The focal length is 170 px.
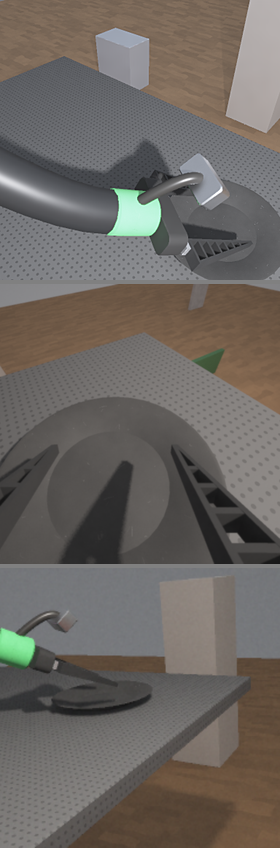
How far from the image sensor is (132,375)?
26.0cm

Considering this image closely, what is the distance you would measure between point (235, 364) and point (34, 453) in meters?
2.078

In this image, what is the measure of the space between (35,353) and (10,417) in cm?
222.7

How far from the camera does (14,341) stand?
6.951 feet

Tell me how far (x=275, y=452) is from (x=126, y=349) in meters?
0.267

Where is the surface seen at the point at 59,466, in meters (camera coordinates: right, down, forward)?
(-0.079, 0.042, 0.158)

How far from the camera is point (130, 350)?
1.020 ft

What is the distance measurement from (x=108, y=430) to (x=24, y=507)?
0.114 metres

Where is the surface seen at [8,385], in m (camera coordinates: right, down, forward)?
(-0.204, -0.060, 0.241)

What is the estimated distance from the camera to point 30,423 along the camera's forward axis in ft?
0.640

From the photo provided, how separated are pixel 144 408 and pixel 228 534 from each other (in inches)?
5.15

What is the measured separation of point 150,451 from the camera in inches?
6.79

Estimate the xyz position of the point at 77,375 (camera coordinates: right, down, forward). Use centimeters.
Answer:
(-10.0, -7.8, 25.9)

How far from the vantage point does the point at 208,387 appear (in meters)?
0.245

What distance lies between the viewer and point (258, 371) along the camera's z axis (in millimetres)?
1742

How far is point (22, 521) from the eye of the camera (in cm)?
12.2

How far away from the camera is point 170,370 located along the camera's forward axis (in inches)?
10.69
